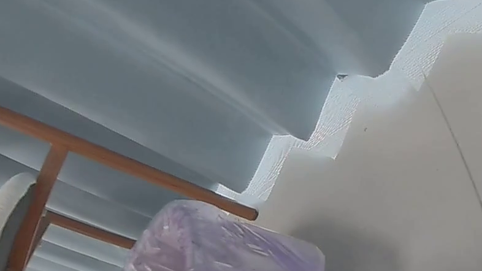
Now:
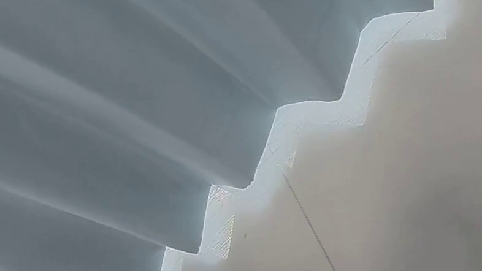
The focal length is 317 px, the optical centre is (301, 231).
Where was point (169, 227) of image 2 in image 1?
[285, 104]
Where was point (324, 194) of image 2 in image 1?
[468, 94]
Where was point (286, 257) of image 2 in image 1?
[411, 154]
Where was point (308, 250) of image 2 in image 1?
[439, 149]
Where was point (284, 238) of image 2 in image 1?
[413, 135]
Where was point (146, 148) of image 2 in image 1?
[279, 15]
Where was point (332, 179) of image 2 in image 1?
[480, 80]
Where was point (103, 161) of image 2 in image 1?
[233, 18]
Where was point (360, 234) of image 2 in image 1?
out of view
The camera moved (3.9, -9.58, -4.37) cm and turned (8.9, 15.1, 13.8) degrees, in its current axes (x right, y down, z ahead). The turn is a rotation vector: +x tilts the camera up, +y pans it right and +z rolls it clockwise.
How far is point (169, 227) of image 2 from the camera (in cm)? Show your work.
Match in image 1: (285, 104)
Lens distortion: too large to triangulate
Depth: about 54.1 cm
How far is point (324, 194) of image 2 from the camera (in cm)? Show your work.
Match in image 1: (468, 94)
Lens distortion: too large to triangulate
Depth: about 47.5 cm
